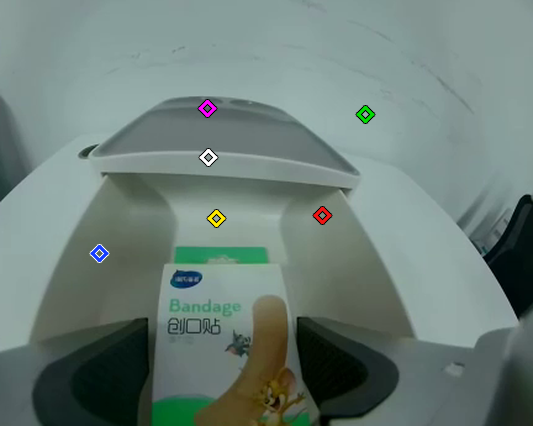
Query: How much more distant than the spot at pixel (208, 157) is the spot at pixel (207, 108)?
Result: 10.8cm
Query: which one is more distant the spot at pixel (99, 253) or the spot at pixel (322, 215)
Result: the spot at pixel (322, 215)
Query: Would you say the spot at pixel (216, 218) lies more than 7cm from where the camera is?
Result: yep
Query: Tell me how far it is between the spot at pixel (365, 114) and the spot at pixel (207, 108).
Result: 42.2cm
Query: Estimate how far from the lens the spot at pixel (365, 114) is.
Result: 44.7cm
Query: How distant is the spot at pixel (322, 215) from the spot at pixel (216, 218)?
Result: 9.2cm
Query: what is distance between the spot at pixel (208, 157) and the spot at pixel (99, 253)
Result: 9.0cm
